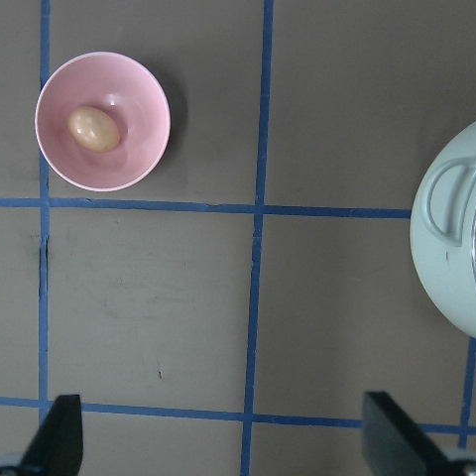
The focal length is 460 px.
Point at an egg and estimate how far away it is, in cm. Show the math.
Pixel: (93, 128)
Opposite edges: (74, 110), (112, 148)
Size in pixels = √((112 - 74)² + (148 - 110)²) = 54 px
Actual size ≈ 5.6 cm
Distance from the camera = focal length · actual size / size in pixels = 460 · 5.6 / 54 = 47.7 cm
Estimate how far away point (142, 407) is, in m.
0.53
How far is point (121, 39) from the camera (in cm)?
49.5
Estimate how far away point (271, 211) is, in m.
0.50
